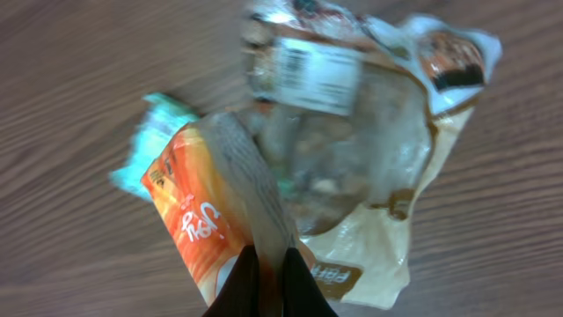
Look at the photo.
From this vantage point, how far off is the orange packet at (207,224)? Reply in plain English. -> Roughly 9.7 centimetres from the viewpoint.
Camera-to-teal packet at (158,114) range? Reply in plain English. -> Approximately 20.8 centimetres.
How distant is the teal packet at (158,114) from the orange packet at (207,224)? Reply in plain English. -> They're about 13.9 centimetres apart.
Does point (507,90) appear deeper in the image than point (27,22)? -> no
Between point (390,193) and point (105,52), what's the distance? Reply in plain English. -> They're about 23.2 centimetres apart.
